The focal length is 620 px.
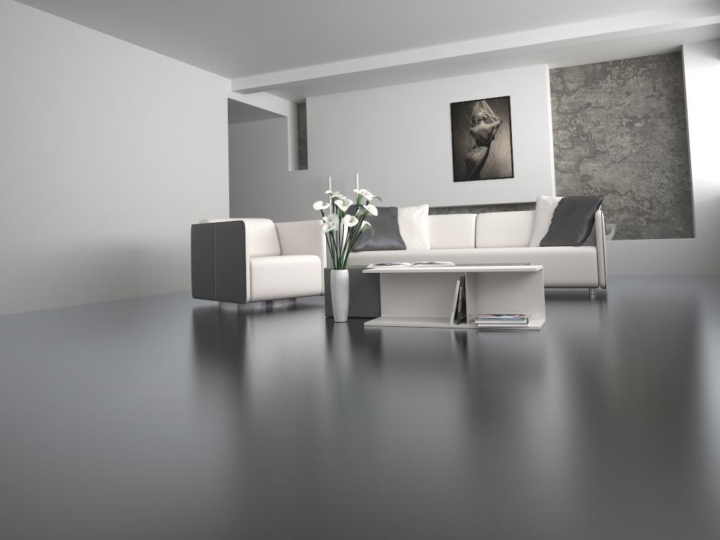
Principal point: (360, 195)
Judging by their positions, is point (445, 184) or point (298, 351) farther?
point (445, 184)

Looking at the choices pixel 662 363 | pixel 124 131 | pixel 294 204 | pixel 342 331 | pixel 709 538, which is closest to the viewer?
pixel 709 538

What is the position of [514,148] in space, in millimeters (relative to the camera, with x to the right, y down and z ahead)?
(1858, -574, 7453)

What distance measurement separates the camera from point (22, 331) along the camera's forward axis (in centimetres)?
375

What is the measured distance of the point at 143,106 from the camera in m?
6.24

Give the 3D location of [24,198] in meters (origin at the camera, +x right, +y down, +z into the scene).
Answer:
(-2.69, 0.02, 4.97)

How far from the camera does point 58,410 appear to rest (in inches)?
74.2

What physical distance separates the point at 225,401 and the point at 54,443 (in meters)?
0.51

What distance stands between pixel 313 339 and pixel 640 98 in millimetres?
5656

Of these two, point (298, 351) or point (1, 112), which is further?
point (1, 112)

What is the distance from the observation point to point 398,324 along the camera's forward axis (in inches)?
136

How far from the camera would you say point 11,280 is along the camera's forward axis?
4830 millimetres

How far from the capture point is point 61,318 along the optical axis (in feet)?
14.3

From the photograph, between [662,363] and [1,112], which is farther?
[1,112]

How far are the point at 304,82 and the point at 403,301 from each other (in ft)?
13.7

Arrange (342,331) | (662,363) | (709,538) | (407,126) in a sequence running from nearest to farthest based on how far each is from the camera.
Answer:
(709,538), (662,363), (342,331), (407,126)

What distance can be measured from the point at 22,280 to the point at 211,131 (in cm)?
285

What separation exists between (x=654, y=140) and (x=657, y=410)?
6089 mm

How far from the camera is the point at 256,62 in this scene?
6939 millimetres

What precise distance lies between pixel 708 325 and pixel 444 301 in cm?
136

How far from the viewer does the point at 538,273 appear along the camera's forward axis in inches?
136

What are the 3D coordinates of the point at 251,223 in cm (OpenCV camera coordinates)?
(-93, 24, 529)

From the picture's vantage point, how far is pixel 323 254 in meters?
4.96
